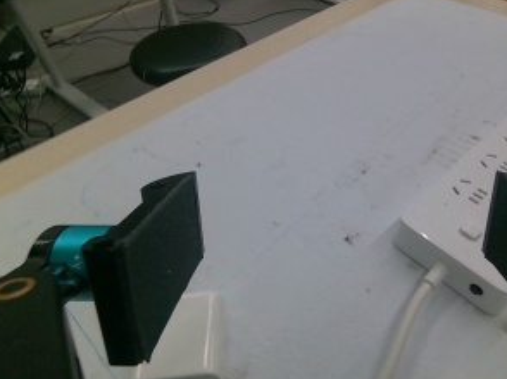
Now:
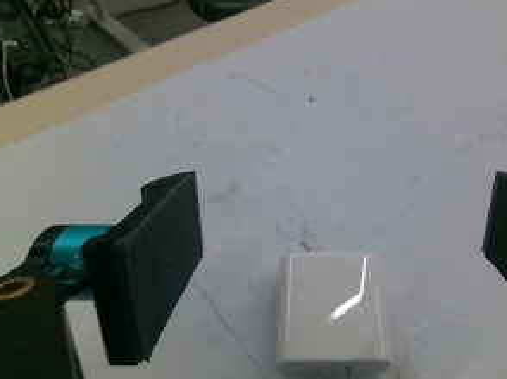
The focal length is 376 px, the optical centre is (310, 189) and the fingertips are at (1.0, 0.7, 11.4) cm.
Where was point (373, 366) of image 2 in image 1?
out of view
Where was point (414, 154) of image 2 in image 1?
[278, 203]
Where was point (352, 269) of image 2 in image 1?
[202, 306]
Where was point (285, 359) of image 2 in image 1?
out of view
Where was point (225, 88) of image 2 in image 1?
[126, 163]
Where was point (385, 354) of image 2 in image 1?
[214, 368]
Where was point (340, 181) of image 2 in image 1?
[214, 233]
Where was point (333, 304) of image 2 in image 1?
[182, 333]
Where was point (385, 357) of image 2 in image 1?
[214, 371]
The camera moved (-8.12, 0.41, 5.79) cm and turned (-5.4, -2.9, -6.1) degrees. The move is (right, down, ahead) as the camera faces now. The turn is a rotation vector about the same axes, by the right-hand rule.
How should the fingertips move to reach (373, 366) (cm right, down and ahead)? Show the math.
In image 1: out of view, so can't triangulate
Depth by eye ≈ 15.1 cm
Right of the camera = (x − centre x) × depth ÷ focal length = (373 − 310) × 15.1 ÷ 376 = 2.5 cm
Down from the camera = (y − centre y) × depth ÷ focal length = (366 − 189) × 15.1 ÷ 376 = 7.1 cm
Offset = (right, down, depth) − fingertips = (2.5, 7.1, 15.1) − (1.0, 0.7, 11.4) = (1.5, 6.4, 3.7) cm
Is that point where the fingertips would close? no
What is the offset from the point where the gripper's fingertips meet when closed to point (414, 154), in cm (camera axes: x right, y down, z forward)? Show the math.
In image 1: (278, 203)
Lens distortion: small
Without the rotation = (278, 203) rotated by (5.4, 2.9, 6.1) degrees = (298, 165)
Parallax in x = 298 − 414 = -116 px
Pixels from centre = 298 − 310 = -12 px
Depth = (focal length × move right − pixels from centre × move ahead) ÷ parallax = (376 × (-8.12) − (-12) × 5.79) ÷ (-116) = (-3053.12 − (-69.48)) ÷ (-116) = -2983.64 ÷ (-116) = 25.7 cm
Right of the camera = (x − centre x) × depth ÷ focal length = (414 − 310) × 25.7 ÷ 376 = 7.1 cm
Down from the camera = (y − centre y) × depth ÷ focal length = (154 − 189) × 25.7 ÷ 376 = -2.4 cm
Offset = (right, down, depth) − fingertips = (7.1, -2.4, 25.7) − (1.0, 0.7, 11.4) = (6.1, -3.1, 14.3) cm
Is that point where the fingertips would close? no
